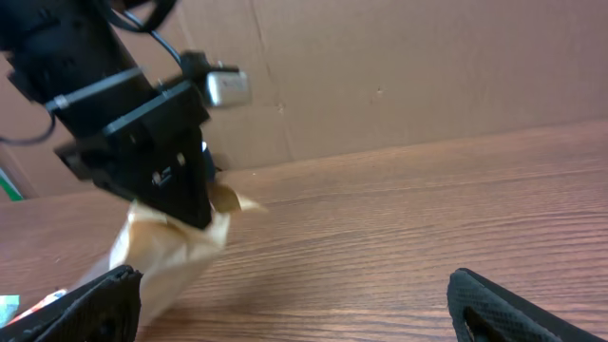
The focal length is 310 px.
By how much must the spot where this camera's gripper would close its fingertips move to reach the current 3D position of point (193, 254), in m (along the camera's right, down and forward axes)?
(-0.082, 0.029, 0.140)

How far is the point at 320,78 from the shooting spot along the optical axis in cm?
57.2

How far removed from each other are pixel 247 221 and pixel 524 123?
0.511 m

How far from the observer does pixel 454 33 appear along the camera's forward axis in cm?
49.9

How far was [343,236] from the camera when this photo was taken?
0.399m

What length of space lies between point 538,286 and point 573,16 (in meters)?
0.431

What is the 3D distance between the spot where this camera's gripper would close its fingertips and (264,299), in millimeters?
264

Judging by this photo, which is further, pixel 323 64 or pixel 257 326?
pixel 323 64

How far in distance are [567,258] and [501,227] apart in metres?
0.066

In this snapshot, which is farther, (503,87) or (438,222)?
(503,87)

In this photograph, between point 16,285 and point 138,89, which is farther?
point 16,285

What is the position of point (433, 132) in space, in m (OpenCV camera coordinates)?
(0.249, -0.070, 0.579)

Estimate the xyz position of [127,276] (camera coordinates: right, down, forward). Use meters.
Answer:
(-0.050, 0.031, 0.089)

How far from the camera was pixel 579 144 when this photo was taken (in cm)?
46.1

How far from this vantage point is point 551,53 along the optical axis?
48.7cm

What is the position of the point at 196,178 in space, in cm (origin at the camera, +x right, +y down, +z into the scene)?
(-7.5, 0.6, 21.9)

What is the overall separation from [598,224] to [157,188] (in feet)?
1.391

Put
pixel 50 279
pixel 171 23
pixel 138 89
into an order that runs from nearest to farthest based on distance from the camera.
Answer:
pixel 138 89 → pixel 50 279 → pixel 171 23

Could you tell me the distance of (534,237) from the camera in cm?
32.4

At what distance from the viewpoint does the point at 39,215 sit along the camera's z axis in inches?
28.09

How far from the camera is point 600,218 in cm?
32.6

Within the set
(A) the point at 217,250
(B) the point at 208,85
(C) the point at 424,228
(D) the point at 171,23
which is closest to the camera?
(B) the point at 208,85

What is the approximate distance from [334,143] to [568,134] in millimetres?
389

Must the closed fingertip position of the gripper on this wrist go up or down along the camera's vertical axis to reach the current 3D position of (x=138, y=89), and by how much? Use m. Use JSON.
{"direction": "up", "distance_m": 0.083}

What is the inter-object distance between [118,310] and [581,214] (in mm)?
443

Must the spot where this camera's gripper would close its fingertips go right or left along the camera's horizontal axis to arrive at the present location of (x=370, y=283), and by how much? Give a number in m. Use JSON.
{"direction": "right", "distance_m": 0.072}

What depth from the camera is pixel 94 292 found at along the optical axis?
2.94 inches
